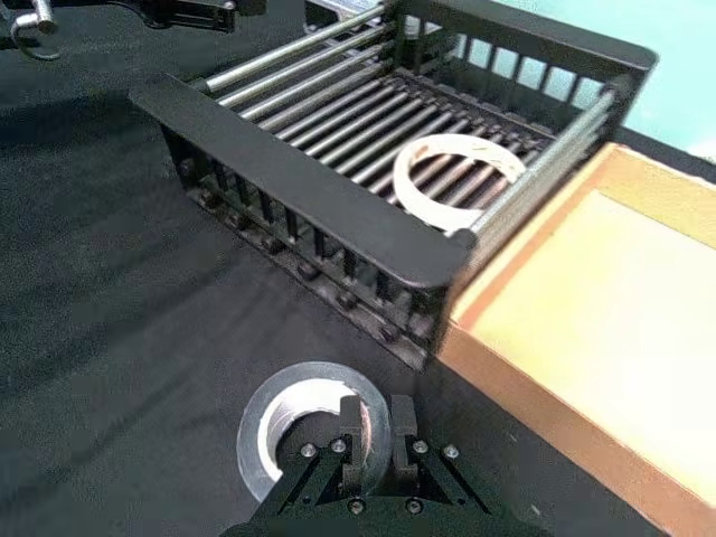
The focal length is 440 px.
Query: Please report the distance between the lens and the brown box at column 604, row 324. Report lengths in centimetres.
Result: 25.4 cm.
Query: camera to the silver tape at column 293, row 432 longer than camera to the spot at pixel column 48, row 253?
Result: no
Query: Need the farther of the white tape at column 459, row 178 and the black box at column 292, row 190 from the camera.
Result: The farther one is the white tape.
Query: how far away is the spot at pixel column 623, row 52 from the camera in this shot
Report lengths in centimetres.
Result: Depth: 28.9 cm.
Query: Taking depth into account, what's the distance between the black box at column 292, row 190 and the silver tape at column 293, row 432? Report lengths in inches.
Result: Around 4.5 in.
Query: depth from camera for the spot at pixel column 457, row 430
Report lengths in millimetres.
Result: 213 mm or so.
